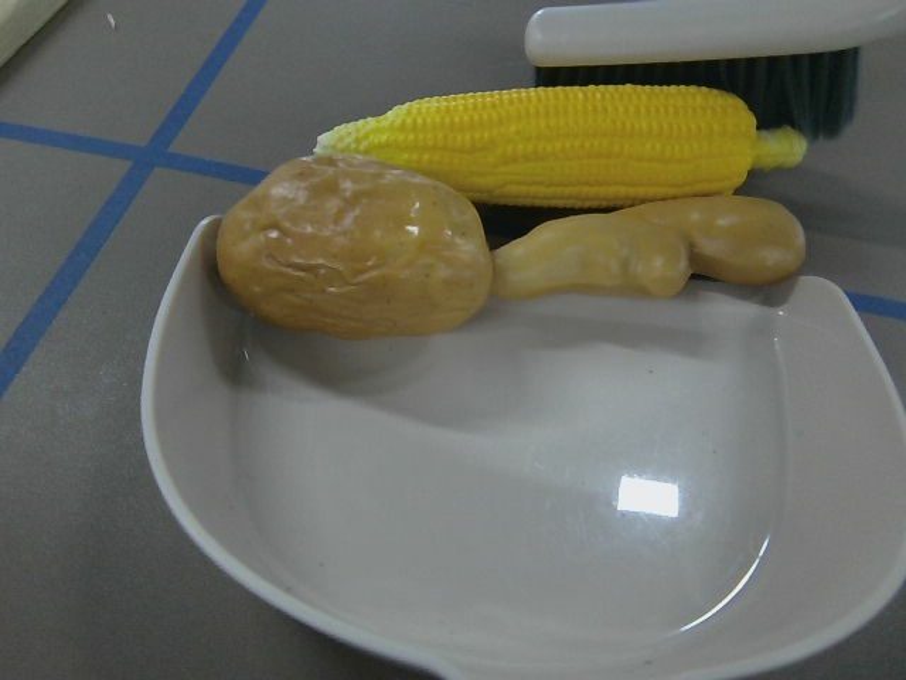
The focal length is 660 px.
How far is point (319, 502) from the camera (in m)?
0.210
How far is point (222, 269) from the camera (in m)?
0.219
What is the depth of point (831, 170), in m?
0.328
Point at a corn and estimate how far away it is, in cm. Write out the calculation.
Position in the image: (586, 145)
Endpoints: (316, 146), (804, 146)
Size in pixels = 804 − 316 = 488 px
Physical size ≈ 20.4 cm
Depth = focal length × physical size / size in pixels = 660 × 20.4 / 488 = 27.6 cm
